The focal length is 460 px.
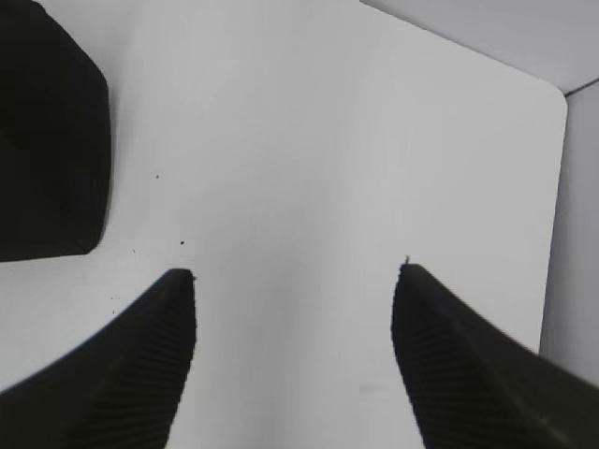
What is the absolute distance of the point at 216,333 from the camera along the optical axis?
1.321 ft

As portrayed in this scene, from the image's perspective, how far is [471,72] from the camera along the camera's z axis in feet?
1.589

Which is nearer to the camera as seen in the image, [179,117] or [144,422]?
[144,422]

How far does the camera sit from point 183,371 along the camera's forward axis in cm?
11.0

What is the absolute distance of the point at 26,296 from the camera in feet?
1.228

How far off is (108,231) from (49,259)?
0.164 ft

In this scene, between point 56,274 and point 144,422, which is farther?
point 56,274

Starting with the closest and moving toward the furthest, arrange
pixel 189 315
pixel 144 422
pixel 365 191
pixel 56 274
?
pixel 144 422
pixel 189 315
pixel 56 274
pixel 365 191

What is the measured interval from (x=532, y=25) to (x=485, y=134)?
0.110 meters

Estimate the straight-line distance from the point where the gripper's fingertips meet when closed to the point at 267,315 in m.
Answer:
0.303

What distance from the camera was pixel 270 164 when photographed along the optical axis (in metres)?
0.428

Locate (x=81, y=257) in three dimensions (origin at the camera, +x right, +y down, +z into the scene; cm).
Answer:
(-18.3, 4.2, 38.6)

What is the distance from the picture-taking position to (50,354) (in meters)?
0.374

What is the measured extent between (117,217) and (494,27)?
0.405 metres

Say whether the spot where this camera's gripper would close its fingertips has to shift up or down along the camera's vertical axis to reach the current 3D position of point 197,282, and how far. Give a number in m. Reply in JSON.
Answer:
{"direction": "down", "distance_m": 0.041}

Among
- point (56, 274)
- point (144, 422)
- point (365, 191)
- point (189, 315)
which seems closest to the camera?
point (144, 422)

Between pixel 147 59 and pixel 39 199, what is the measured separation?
18.2cm

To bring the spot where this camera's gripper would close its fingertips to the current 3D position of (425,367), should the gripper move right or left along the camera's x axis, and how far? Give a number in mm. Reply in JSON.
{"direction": "right", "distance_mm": 28}

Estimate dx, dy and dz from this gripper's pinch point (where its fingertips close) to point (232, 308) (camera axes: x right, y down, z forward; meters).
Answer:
(-0.060, 0.064, 0.287)

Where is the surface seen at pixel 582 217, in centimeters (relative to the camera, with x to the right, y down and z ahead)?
(29.7, 1.1, 49.0)

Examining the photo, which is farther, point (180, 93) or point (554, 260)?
point (554, 260)

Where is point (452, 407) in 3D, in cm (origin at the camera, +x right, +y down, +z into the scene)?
(2.8, 3.7, 8.6)

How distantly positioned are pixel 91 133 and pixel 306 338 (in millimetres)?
250

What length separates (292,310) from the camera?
0.419m

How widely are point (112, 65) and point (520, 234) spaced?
426mm

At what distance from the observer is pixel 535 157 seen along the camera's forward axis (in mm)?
491

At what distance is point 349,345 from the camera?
1.401 ft
